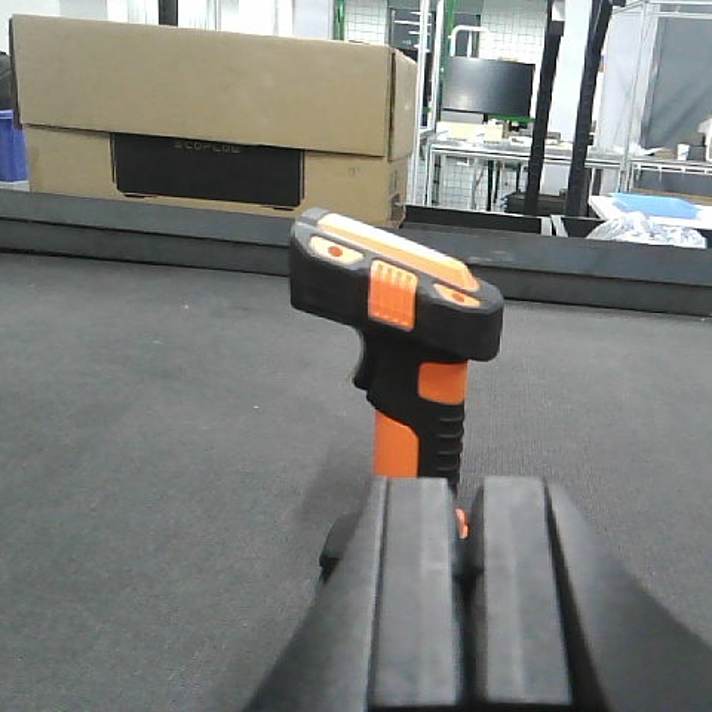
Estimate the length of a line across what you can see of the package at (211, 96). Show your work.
True size ≈ 21.6 cm
Edges: (201, 207), (218, 31)
Size in pixels = sqrt((218 - 201)^2 + (207 - 31)^2) = 177 px
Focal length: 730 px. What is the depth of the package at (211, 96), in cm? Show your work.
Distance = focal length * true size / size in pixels = 730 * 21.6 / 177 = 89.1 cm
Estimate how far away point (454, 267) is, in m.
0.34
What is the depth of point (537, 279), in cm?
92.7
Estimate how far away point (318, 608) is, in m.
0.09
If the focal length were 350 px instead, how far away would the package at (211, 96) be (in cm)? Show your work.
Distance = focal length * true size / size in pixels = 350 * 21.6 / 177 = 42.7 cm
